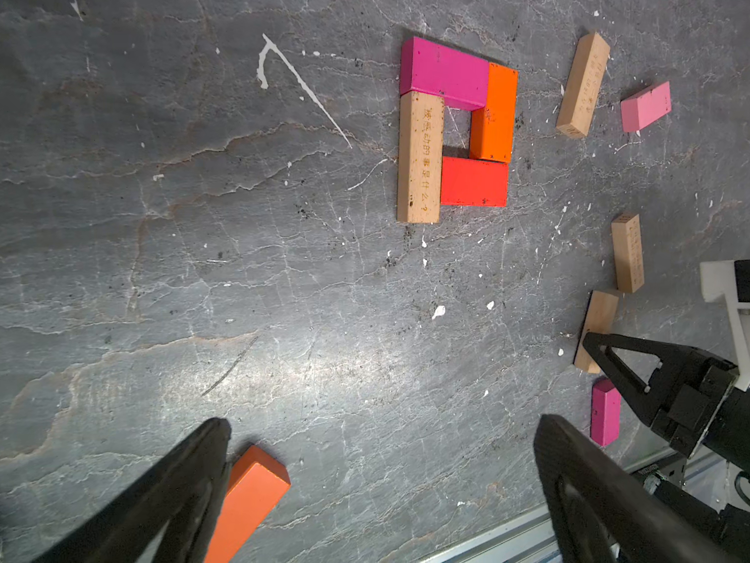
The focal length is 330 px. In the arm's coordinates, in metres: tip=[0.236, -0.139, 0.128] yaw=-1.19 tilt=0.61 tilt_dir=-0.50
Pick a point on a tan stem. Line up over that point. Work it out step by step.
Tan stem: pixel (418, 159)
Going straight down, the gripper lands at: (291, 326)
Error right in the image ≈ 0.077 m
Error up in the image ≈ 0.094 m
Image right, in the arm's axes = (cos(yaw), sin(yaw)) = (cos(-1.19), sin(-1.19)) = (0.372, -0.928)
Image up, in the arm's axes = (-sin(yaw), cos(yaw)) = (0.928, 0.372)
Move = error right × image right + error up × image up = 0.077 × (0.372, -0.928) + 0.094 × (0.928, 0.372) = (0.116, -0.036) m
Goal = tip + move = (0.236, -0.139) + (0.116, -0.036) = (0.352, -0.175) m
Length of the move = √(0.116² + (-0.036)²) = 0.121 m
Lined up before the move (within 0.02 m)? 0.121 ≥ 0.02, so no
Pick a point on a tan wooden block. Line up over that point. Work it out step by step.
Tan wooden block: pixel (597, 328)
Going straight down, the gripper lands at: (291, 326)
Error right in the image ≈ 0.297 m
Error up in the image ≈ -0.044 m
Image right, in the arm's axes = (cos(yaw), sin(yaw)) = (cos(-1.19), sin(-1.19)) = (0.372, -0.928)
Image up, in the arm's axes = (-sin(yaw), cos(yaw)) = (0.928, 0.372)
Move = error right × image right + error up × image up = 0.297 × (0.372, -0.928) + (-0.044) × (0.928, 0.372) = (0.070, -0.292) m
Goal = tip + move = (0.236, -0.139) + (0.070, -0.292) = (0.306, -0.431) m
Length of the move = √(0.070² + (-0.292)²) = 0.300 m
Lined up before the move (within 0.02 m)? 0.300 ≥ 0.02, so no
